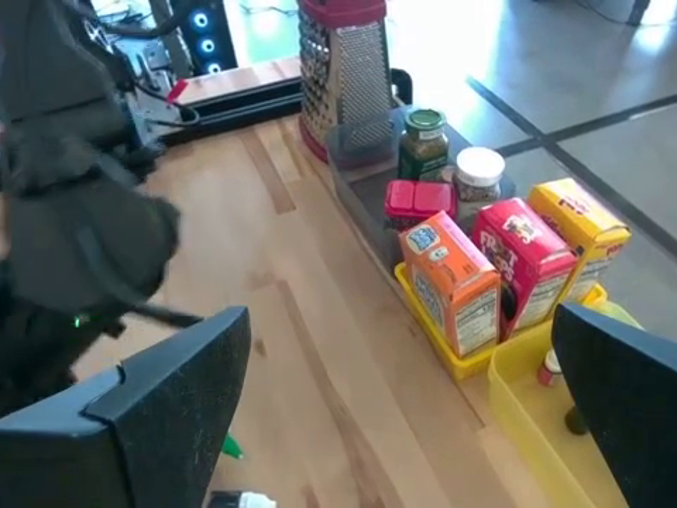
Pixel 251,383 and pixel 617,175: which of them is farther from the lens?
Pixel 617,175

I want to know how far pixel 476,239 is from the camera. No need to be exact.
Approx. 14 inches

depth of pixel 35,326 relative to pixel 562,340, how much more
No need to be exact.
Approx. 6 inches

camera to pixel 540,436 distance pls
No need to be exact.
Approx. 12 inches

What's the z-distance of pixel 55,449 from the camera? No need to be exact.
Approx. 2 inches

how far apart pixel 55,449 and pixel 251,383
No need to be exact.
Approx. 15 inches

